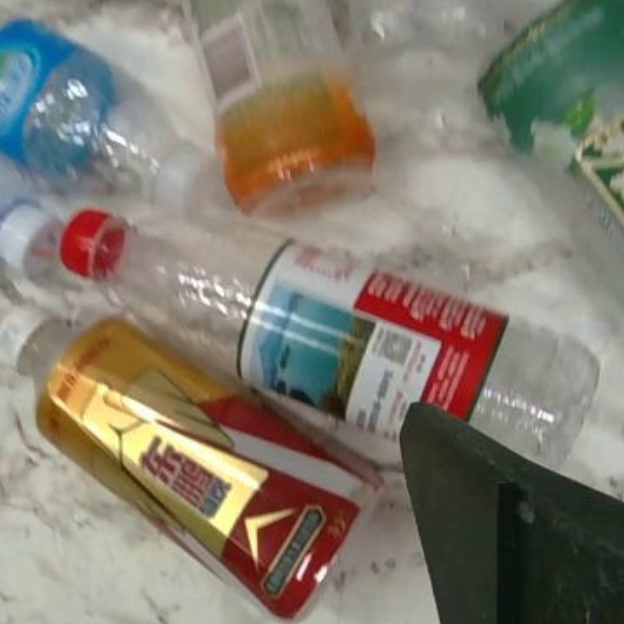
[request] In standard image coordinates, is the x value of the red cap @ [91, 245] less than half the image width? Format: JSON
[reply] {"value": "yes"}
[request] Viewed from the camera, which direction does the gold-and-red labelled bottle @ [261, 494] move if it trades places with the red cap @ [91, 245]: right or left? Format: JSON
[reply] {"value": "left"}
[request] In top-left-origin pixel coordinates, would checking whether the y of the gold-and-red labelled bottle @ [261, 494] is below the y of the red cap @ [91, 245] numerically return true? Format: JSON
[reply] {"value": "no"}
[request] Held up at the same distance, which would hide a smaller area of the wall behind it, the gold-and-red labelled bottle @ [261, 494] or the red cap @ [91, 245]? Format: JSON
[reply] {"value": "the red cap"}
